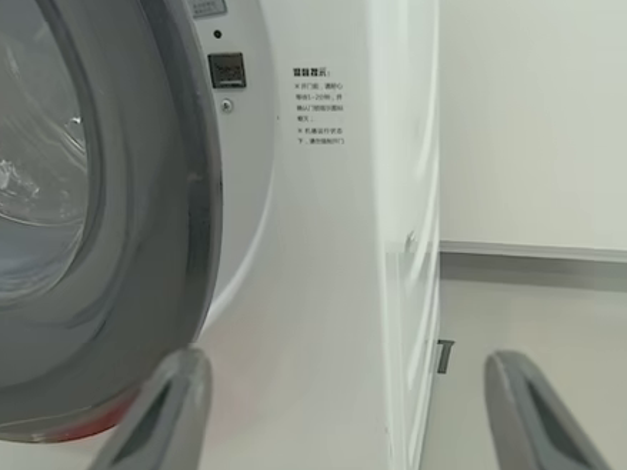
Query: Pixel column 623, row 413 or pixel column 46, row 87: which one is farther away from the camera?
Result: pixel column 623, row 413
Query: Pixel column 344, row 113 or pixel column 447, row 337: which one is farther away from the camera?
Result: pixel column 447, row 337
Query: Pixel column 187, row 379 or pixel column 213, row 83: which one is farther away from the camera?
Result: pixel column 213, row 83
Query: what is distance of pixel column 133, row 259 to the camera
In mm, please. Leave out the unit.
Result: 426
